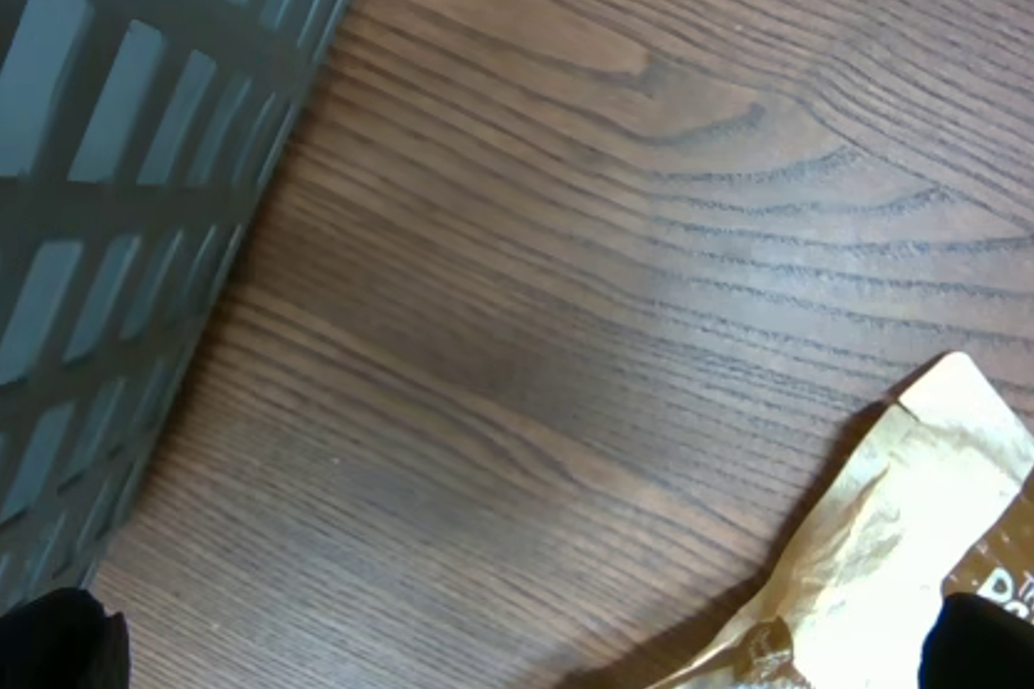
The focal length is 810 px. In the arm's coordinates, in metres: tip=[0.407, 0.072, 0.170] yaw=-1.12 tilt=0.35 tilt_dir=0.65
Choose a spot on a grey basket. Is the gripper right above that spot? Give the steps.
Grey basket: pixel (6, 78)
Where the gripper would land: (531, 394)
Gap right in the image ≈ -0.058 m
Gap up in the image ≈ 0.066 m
Image right, in the arm's axes = (cos(yaw), sin(yaw)) = (cos(-1.12), sin(-1.12)) = (0.436, -0.900)
Image up, in the arm's axes = (-sin(yaw), cos(yaw)) = (0.900, 0.436)
Move = gap right × image right + gap up × image up = -0.058 × (0.436, -0.900) + 0.066 × (0.900, 0.436) = (0.034, 0.081) m
New position = tip + move = (0.407, 0.072) + (0.034, 0.081) = (0.441, 0.153) m
Length of the move = √(0.034² + 0.081²) = 0.088 m
Lined up (within 0.02 m)? 0.088 ≥ 0.02, so no
